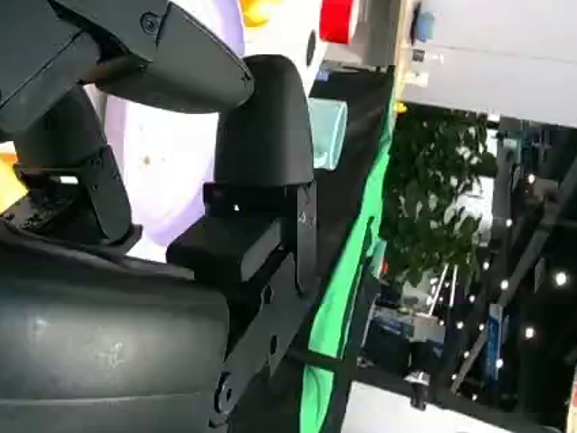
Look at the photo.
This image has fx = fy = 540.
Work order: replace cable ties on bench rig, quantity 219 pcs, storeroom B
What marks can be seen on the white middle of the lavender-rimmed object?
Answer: It has a few small brownish specks on it.
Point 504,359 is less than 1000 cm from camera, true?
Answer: Yes.
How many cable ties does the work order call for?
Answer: The work order calls for 219 pcs.
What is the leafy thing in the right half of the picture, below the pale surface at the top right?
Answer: A green plant
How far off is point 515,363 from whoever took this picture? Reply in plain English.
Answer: That's 516 cm.
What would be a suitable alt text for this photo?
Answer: A sideways view past a black robotic gripper, with tableware beside it and a leafy plant in a large indoor space beyond.
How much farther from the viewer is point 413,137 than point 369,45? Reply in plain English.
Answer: My estimate is 151 cm.
